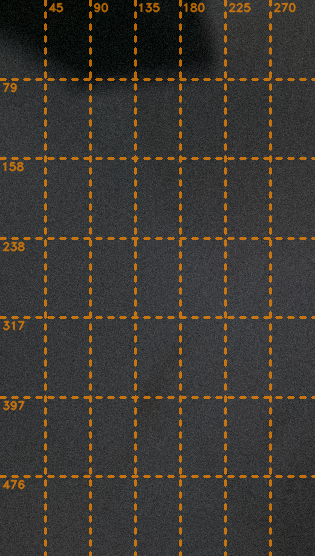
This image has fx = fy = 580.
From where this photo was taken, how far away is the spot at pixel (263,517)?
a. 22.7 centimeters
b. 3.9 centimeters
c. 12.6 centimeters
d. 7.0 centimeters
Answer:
a. 22.7 centimeters
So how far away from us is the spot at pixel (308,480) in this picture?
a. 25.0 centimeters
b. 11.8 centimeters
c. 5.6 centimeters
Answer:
a. 25.0 centimeters
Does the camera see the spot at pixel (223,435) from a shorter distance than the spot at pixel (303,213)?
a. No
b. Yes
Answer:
a. No
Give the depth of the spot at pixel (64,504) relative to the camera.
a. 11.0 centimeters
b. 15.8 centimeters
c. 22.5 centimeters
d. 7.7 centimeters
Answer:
b. 15.8 centimeters
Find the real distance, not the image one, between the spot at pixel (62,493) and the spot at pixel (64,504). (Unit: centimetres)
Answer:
0.4 centimeters
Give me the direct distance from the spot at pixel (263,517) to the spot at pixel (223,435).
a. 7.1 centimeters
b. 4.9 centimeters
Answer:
b. 4.9 centimeters
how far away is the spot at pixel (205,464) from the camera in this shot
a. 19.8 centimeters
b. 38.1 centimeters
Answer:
a. 19.8 centimeters
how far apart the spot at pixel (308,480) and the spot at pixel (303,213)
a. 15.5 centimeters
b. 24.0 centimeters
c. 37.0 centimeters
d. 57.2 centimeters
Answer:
a. 15.5 centimeters
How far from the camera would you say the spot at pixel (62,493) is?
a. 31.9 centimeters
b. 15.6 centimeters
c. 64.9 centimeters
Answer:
b. 15.6 centimeters
